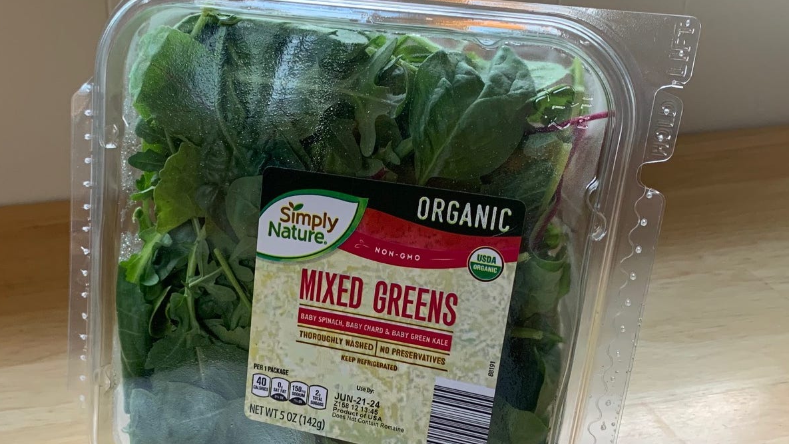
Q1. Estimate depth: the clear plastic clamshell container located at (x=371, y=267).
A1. Roughly 43.1 centimetres from the viewpoint.

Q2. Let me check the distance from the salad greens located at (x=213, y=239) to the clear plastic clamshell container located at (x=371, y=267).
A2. I get 5.6 centimetres.

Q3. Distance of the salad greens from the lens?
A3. 44.7 centimetres from the camera.

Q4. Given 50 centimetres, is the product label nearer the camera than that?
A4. Yes.

